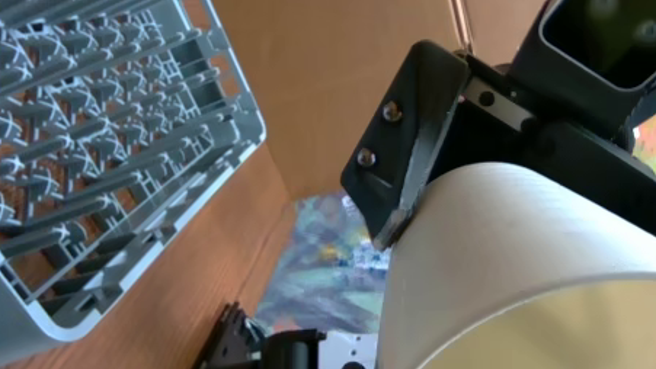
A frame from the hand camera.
Measured from the camera, is pixel (x=309, y=138) farther than pixel (x=431, y=45)?
Yes
How far is pixel (x=586, y=9) from where the picture was taken?
0.153 m
How far does the camera sit from pixel (x=310, y=109)?
0.944 m
Tell me the distance from the viewpoint to pixel (x=269, y=12).
0.886 m
Tell me the distance between pixel (x=309, y=138) and pixel (x=586, y=9).
0.823 m
what depth is pixel (x=226, y=2) at
0.891 m
In this image, is pixel (x=368, y=39) over 0.6 m away from the camera?
Yes
What's the as-the-crow-flies distance from pixel (x=431, y=45) to pixel (x=368, y=39)?
0.748 m
